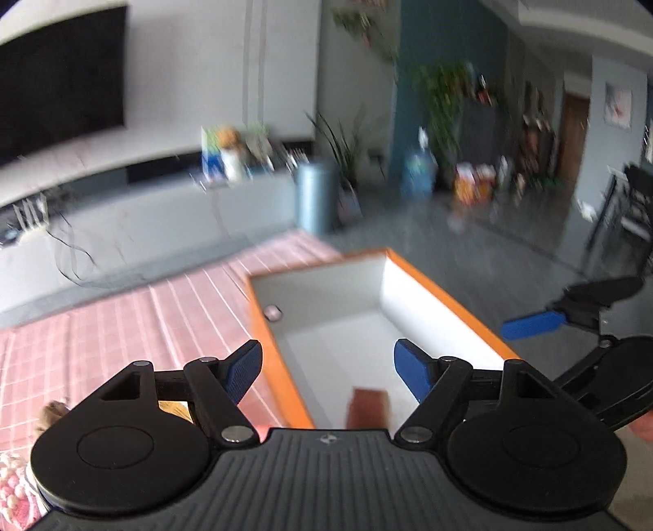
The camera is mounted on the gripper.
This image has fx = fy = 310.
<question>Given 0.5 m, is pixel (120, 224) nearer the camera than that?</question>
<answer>no</answer>
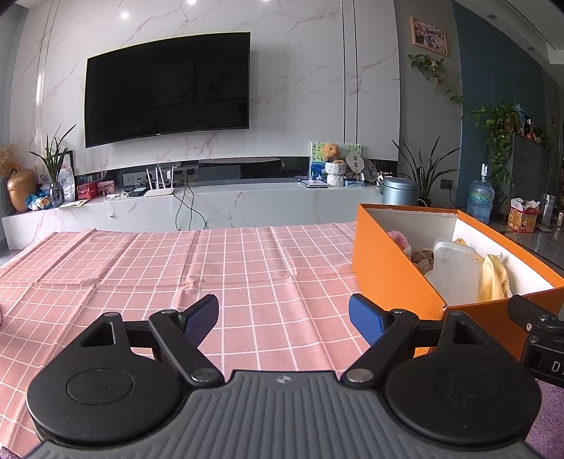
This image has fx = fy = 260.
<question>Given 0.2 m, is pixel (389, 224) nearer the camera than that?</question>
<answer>no</answer>
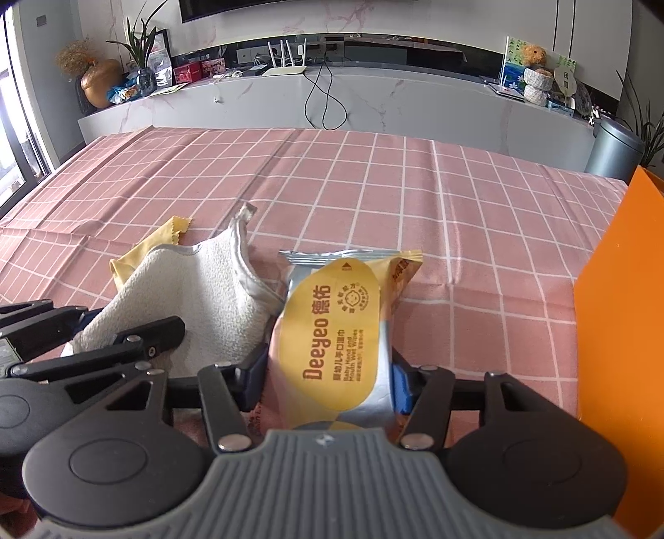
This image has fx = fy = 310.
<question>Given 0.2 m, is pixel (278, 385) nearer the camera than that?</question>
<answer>yes</answer>
